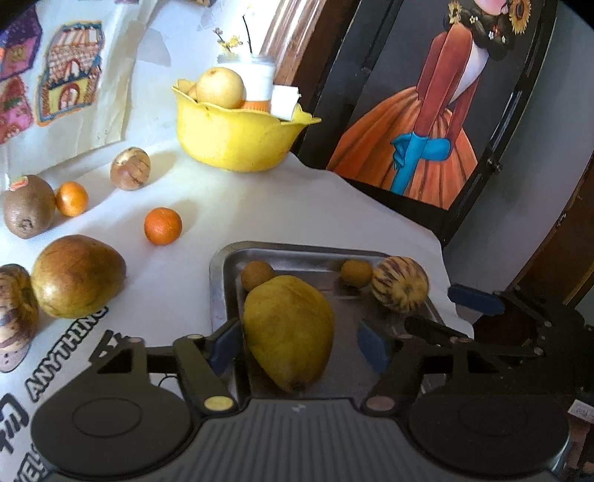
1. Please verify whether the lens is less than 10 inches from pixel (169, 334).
yes
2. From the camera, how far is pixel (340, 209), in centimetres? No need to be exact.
39 centimetres
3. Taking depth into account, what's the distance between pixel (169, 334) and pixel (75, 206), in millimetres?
154 millimetres
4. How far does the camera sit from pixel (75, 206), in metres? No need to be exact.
0.18 metres
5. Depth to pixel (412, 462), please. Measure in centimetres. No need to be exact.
4 centimetres
